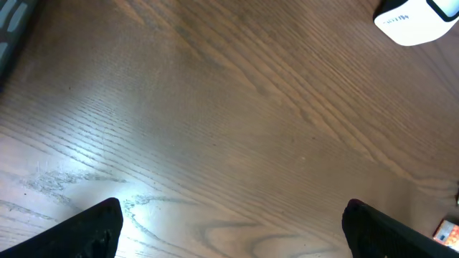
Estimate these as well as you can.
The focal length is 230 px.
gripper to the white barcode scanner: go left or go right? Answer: From what I can see, right.
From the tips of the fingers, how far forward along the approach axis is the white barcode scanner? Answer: 28.3 cm or so.
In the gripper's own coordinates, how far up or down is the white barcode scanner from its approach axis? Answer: Estimate: 6.7 cm up.
